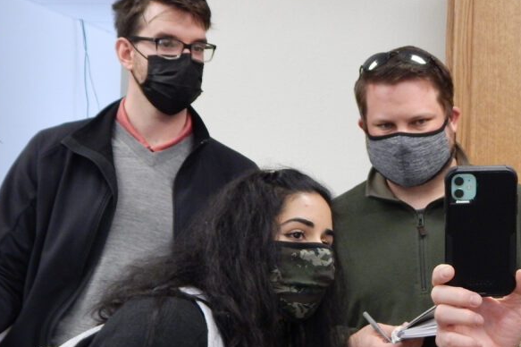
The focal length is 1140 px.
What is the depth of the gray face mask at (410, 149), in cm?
201.0
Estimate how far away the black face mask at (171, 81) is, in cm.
217.0
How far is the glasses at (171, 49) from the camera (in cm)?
221.0
